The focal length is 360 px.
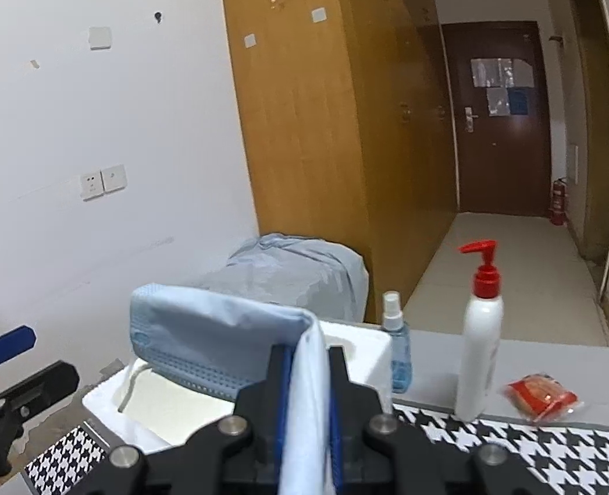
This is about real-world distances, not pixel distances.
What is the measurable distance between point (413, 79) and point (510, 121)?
171.2 centimetres

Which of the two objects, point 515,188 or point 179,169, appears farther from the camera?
point 515,188

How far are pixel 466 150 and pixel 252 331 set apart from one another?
3829mm

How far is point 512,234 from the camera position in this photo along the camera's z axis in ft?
9.221

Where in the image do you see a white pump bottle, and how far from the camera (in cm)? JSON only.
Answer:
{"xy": [478, 350], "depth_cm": 30.4}

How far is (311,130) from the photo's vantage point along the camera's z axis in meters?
1.461

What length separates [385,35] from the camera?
1.618 metres

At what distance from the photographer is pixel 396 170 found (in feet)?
5.804

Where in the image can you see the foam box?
(166, 409)

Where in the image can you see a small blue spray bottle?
[398,344]

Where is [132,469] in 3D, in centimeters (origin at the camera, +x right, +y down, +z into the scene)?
(-3.6, 4.6, 5.8)

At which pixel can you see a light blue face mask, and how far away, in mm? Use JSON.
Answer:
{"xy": [212, 339], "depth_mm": 133}

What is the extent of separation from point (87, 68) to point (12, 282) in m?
0.745

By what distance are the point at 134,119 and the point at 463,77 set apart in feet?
10.670

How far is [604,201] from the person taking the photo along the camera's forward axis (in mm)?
1894

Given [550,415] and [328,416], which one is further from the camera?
[550,415]

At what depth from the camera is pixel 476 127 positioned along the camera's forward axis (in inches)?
127.43

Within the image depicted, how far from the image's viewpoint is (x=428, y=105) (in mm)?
2430

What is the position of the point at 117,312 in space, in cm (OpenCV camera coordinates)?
(-67.4, 22.7, 114.3)

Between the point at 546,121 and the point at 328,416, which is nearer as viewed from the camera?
the point at 328,416

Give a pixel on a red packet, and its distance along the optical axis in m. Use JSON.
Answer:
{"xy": [541, 394], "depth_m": 0.312}

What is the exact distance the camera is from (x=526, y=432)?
11.57 inches
